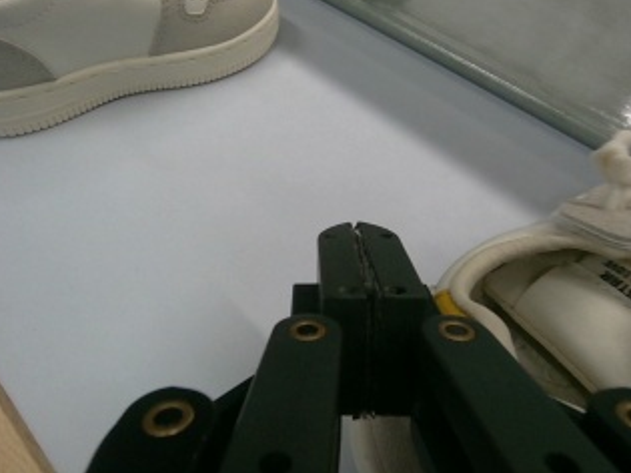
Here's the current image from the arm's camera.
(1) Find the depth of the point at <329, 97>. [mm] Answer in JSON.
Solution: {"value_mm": 221}
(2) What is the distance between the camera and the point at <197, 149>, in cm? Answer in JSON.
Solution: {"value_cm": 19.4}
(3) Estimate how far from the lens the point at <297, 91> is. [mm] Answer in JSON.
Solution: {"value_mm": 223}
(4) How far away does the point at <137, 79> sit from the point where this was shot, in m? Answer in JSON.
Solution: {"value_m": 0.200}
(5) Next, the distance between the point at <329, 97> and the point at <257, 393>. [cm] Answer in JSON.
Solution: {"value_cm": 18.9}
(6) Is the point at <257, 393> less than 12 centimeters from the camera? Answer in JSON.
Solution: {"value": true}
